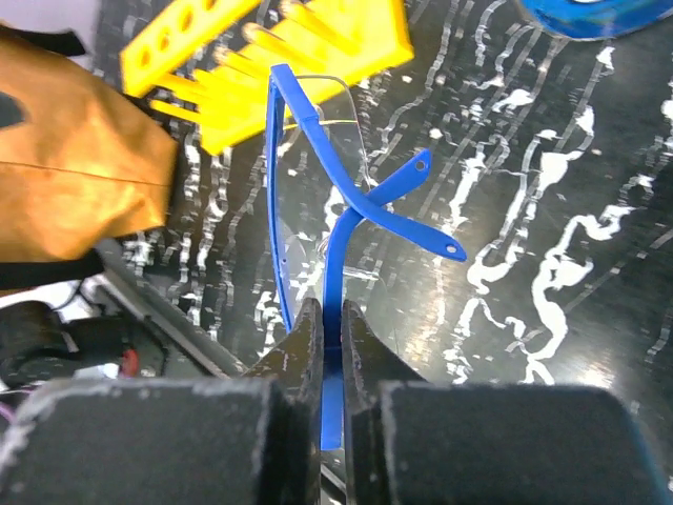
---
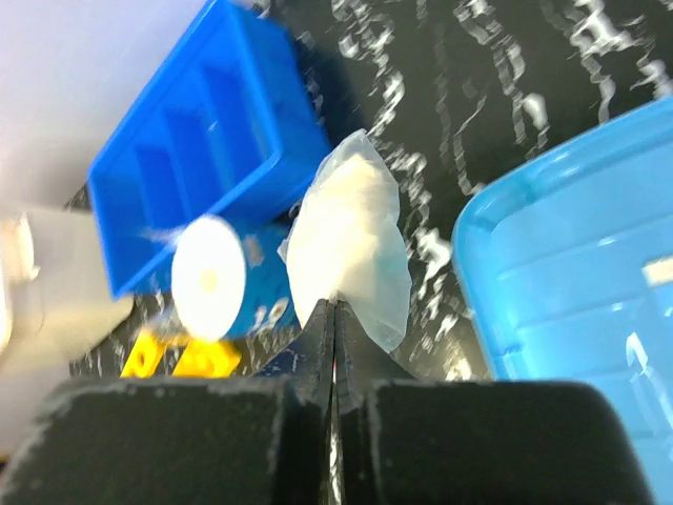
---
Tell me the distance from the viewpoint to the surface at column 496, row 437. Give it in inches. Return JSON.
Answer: {"estimate_in": 1.3}
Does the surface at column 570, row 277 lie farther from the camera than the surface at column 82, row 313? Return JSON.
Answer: {"estimate": false}
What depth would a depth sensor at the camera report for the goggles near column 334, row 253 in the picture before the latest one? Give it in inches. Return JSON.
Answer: {"estimate_in": 5.0}
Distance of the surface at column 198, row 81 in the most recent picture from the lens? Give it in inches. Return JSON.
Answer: {"estimate_in": 18.8}
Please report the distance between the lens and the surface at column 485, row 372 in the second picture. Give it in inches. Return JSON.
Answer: {"estimate_in": 12.5}
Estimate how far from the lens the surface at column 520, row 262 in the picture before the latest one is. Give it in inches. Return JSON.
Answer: {"estimate_in": 9.9}
